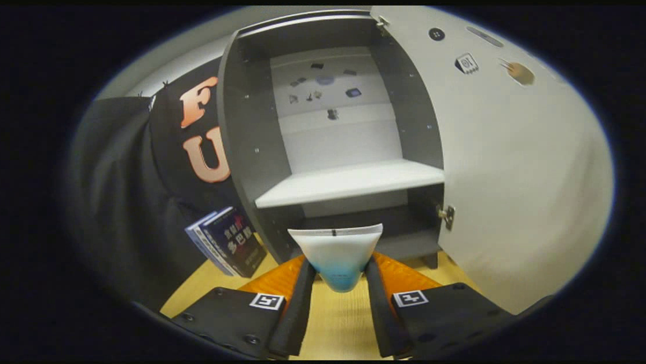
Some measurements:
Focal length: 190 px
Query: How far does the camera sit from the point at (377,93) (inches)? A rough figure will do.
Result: About 20in from the camera.
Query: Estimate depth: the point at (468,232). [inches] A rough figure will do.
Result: Its depth is about 10in.
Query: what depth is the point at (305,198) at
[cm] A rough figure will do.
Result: Roughly 34cm from the viewpoint.
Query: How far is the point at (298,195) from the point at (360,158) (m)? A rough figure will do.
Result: approx 0.32m
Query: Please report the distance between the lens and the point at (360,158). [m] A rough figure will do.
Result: It's about 0.59m away.
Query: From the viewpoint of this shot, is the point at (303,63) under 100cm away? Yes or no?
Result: Yes.
